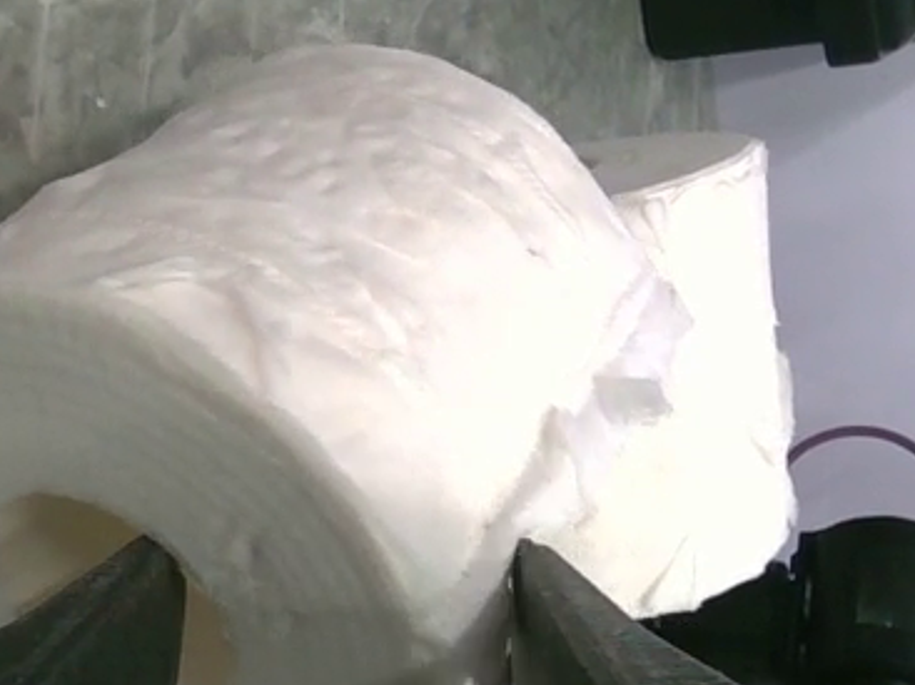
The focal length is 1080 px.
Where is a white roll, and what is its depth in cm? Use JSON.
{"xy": [300, 347], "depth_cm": 12.5}
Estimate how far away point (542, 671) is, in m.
0.118
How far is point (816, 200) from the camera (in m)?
0.698
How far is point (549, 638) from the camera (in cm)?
11.4
